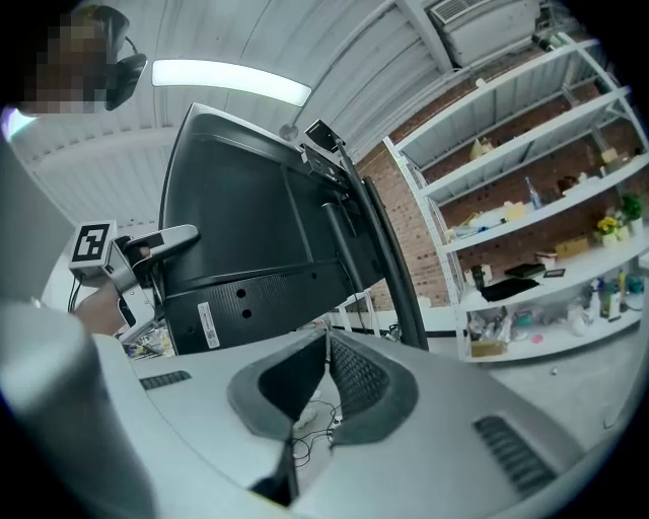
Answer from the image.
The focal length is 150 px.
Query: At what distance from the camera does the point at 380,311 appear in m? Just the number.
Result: 2.09
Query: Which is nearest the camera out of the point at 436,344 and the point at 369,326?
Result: point at 436,344
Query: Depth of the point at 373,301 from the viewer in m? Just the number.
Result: 2.17
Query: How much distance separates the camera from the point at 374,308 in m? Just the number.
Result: 2.18
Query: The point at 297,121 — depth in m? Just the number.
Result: 1.45
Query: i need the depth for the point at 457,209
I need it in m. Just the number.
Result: 1.17
